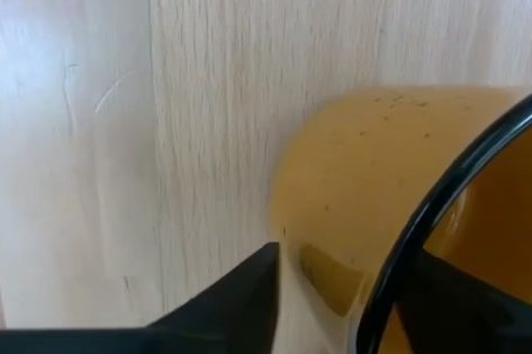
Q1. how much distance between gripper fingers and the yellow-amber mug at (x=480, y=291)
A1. 1.8 inches

